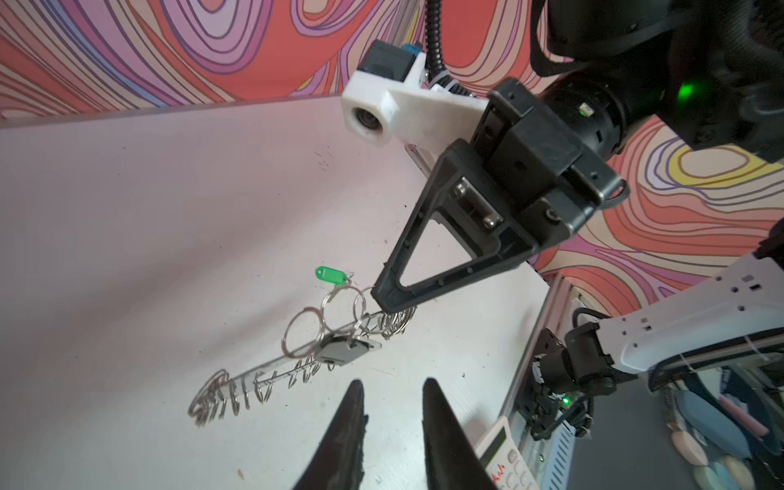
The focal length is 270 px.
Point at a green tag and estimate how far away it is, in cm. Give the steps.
Location: (328, 274)
Endpoints: (315, 271), (347, 280)
Apparent size = √((347 - 315)² + (280 - 271)²) = 33 px
Physical size ≈ 5.1 cm
Distance from the camera = focal length × physical size / apparent size = 270 × 5.1 / 33 = 41.7 cm
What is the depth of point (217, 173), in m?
0.446
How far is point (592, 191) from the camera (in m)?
0.109
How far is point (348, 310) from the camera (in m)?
0.416
